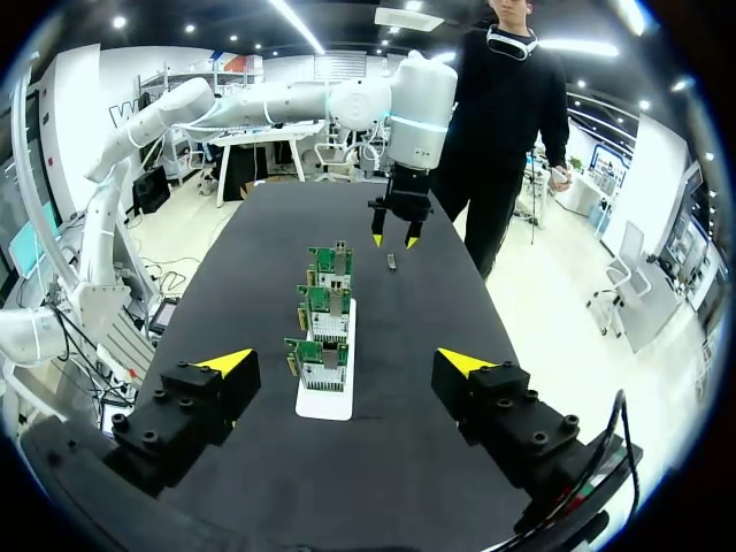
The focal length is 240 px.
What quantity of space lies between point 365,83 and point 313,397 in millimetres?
479

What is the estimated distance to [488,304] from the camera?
45.5 cm

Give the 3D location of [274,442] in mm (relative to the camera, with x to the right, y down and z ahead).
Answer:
(-111, 239, 259)

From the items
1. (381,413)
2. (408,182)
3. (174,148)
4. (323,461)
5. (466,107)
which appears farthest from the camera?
(174,148)

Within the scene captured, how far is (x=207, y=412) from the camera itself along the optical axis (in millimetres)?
57

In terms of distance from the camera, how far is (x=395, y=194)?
0.42m

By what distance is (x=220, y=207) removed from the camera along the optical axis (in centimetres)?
227.5

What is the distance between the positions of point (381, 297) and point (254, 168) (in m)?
2.42

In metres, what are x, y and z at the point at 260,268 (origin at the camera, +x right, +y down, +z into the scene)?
(-0.211, -0.001, 0.519)

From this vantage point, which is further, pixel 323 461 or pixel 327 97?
pixel 327 97

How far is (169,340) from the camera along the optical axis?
35.7 centimetres

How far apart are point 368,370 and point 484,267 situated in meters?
1.01

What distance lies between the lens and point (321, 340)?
0.35m

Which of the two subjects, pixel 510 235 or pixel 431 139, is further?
pixel 510 235

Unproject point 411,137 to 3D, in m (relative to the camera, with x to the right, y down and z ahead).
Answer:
(0.088, -0.206, 0.334)

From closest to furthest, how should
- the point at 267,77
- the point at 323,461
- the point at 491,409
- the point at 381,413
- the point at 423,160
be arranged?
the point at 491,409, the point at 323,461, the point at 381,413, the point at 423,160, the point at 267,77

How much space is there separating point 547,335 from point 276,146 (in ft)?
11.43

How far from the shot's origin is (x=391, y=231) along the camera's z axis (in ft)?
2.10

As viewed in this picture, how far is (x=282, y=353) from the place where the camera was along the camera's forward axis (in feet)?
1.21

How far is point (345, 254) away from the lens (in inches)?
13.10

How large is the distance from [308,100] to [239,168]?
2.33m

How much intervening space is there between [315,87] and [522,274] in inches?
81.11

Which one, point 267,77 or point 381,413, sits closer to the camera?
point 381,413
